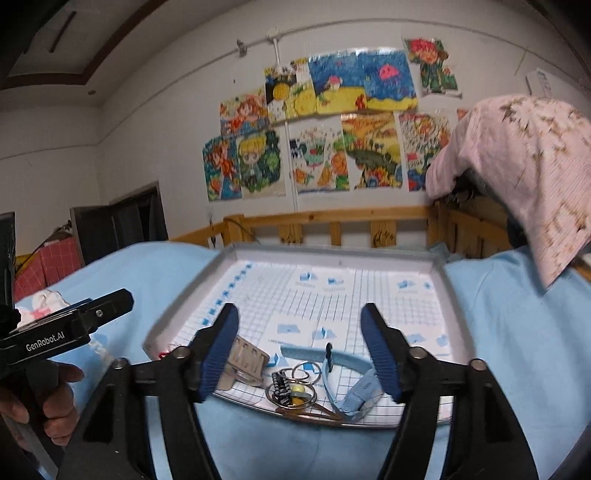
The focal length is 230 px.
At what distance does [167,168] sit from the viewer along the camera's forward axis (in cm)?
130.0

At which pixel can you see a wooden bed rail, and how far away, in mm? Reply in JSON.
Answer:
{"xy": [332, 221], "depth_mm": 1029}

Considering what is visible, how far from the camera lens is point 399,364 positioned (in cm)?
6.6

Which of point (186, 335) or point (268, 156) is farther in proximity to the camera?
point (268, 156)

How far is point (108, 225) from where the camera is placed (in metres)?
1.571

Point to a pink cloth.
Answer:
[524,162]

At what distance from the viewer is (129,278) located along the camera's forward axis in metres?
0.311

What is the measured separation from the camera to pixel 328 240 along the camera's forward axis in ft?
3.542

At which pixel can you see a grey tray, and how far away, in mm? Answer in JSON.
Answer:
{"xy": [456, 306], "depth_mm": 212}

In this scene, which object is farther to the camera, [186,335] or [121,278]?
[121,278]

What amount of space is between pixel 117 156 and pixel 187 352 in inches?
91.21

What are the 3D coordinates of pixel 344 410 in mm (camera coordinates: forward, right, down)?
(132, 34, 117)

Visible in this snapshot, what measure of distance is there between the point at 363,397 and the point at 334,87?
3.796 feet

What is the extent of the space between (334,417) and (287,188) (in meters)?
1.056

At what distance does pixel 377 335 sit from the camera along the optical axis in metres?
0.086

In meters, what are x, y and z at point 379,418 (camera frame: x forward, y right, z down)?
(0.139, 0.067, 0.138)

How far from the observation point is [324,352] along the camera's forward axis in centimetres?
19.7

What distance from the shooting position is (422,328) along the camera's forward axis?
22.3 centimetres

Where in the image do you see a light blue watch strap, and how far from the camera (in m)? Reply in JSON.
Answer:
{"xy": [343, 363], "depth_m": 0.190}

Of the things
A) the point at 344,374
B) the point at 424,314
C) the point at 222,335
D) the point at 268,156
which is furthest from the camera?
the point at 268,156

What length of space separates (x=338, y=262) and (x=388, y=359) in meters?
0.279
